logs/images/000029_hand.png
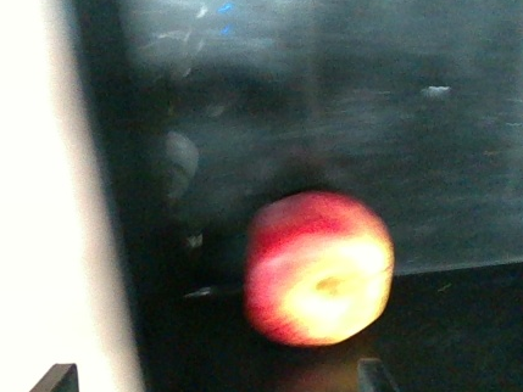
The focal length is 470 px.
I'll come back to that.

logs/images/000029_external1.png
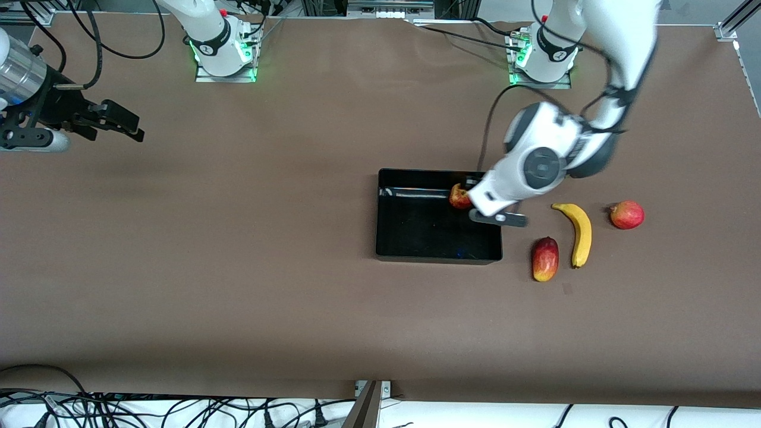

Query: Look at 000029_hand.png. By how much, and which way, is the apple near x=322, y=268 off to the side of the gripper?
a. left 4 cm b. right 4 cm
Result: b
